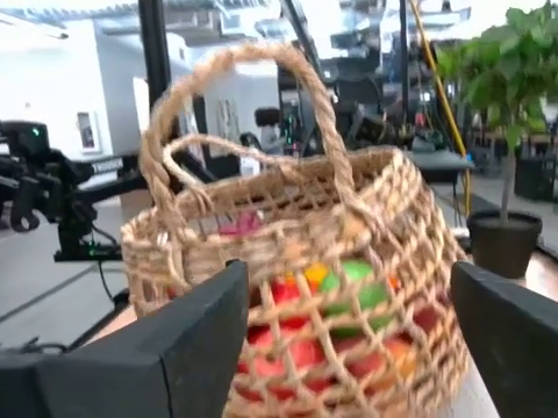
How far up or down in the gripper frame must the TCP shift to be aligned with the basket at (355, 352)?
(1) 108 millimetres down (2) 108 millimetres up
1

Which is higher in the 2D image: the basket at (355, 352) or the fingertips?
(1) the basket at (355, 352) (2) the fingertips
2

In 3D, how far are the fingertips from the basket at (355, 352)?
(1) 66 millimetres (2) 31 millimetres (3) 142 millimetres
3

